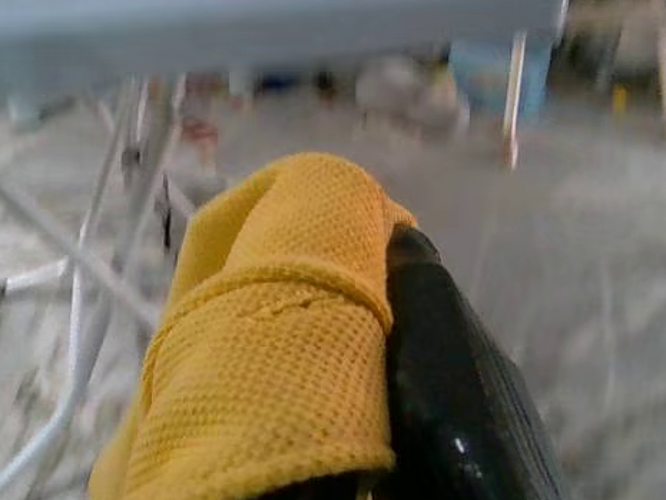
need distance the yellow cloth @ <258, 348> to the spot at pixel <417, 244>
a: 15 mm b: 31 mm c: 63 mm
b
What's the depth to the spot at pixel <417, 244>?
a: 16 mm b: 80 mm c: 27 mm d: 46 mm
b
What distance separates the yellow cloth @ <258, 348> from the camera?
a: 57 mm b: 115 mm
a
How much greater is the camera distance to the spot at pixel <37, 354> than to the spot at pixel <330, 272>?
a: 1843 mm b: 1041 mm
b
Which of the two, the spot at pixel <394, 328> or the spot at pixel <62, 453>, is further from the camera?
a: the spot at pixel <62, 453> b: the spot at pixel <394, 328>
a
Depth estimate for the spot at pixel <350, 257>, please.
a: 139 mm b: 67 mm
b
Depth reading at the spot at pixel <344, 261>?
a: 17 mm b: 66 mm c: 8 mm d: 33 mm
b
